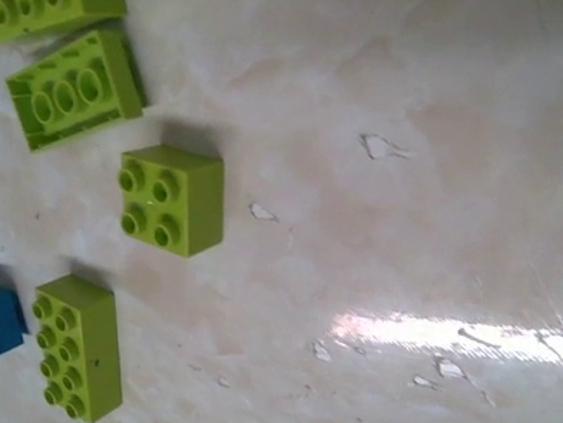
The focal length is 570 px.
Euclidean distance the lime green bricks at 171,198 to the worktop at 507,109: 0.108 m
viewer distance to point 556,101: 0.136 m
the worktop at 507,109 camera depth: 0.143 m
depth reading for point 143,336: 0.258 m
point 174,191 compared to point 497,164, nearer: point 497,164
